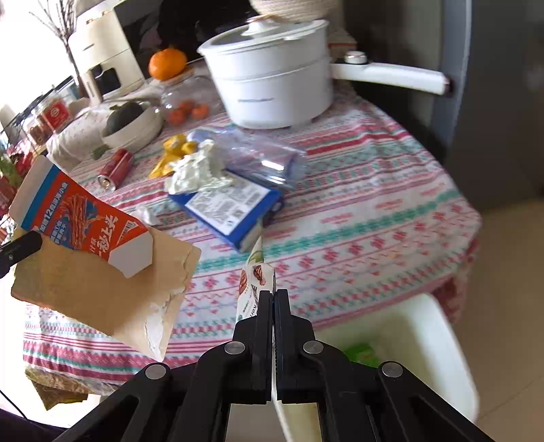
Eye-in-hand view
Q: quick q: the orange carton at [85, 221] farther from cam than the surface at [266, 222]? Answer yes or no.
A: no
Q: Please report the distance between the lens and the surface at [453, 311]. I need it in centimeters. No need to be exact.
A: 34
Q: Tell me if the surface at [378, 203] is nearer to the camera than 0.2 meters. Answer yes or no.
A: no
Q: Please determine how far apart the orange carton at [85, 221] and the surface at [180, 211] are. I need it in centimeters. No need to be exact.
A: 19
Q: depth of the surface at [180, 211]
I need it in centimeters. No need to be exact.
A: 37
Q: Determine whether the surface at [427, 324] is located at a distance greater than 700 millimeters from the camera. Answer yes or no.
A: no
